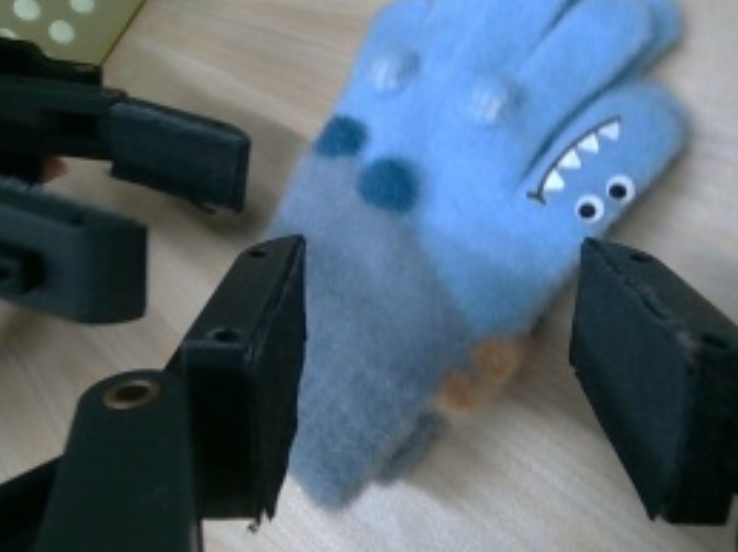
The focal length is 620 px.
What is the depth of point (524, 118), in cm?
14.5
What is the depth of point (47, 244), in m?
0.119
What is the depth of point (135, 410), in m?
0.063
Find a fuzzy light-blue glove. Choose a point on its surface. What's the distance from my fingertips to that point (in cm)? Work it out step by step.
Where the fingertips would meet: pixel (428, 273), depth ≈ 11.2 cm
Fuzzy light-blue glove: pixel (499, 138), depth ≈ 14.5 cm
Ahead = object depth − fingertip depth = 14.5 − 11.2 = 3.3 cm
Right of the fingertips ≈ 1.9 cm
Down from the fingertips ≈ -2.9 cm
Straight-line distance = √(ahead² + right² + down²) = √(3.3² + 1.9² + (-2.9)²) = 4.8 cm
